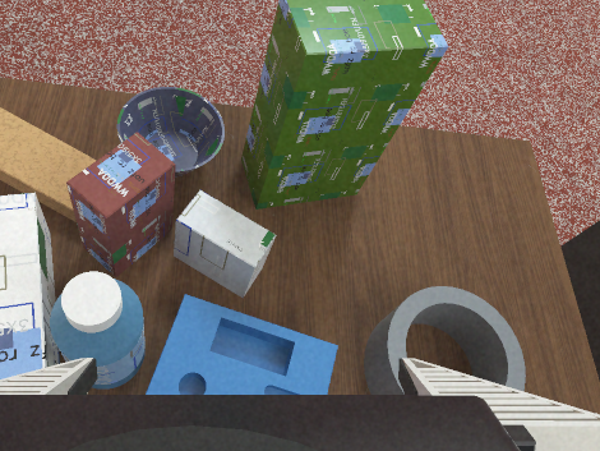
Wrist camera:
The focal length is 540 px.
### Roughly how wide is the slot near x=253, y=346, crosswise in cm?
2.5

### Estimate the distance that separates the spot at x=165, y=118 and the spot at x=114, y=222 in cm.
15.3

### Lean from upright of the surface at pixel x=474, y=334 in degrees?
0

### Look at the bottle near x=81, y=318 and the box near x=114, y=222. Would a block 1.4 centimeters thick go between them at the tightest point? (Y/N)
Y

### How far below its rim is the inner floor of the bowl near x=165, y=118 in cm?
3.3

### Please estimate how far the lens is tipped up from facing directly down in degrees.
32

